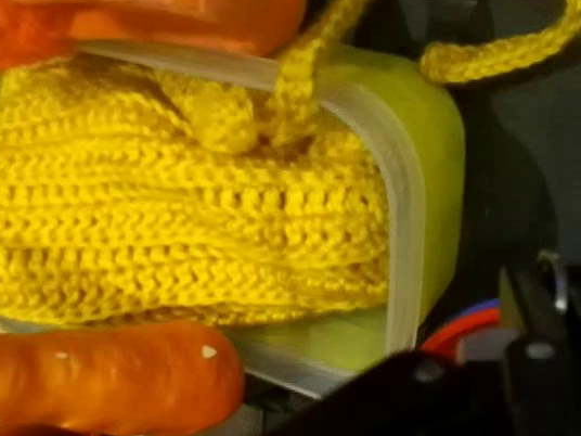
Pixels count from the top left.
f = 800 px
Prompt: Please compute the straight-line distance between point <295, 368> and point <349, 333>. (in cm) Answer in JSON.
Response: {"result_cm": 2.3}

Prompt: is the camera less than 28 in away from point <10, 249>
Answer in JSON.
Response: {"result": true}

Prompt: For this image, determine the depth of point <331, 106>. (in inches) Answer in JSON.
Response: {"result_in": 8.7}

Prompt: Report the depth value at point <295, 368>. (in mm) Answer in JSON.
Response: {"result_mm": 283}

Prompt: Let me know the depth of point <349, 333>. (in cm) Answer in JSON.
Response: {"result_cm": 28.3}

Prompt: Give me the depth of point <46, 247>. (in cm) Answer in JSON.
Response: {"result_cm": 29.8}

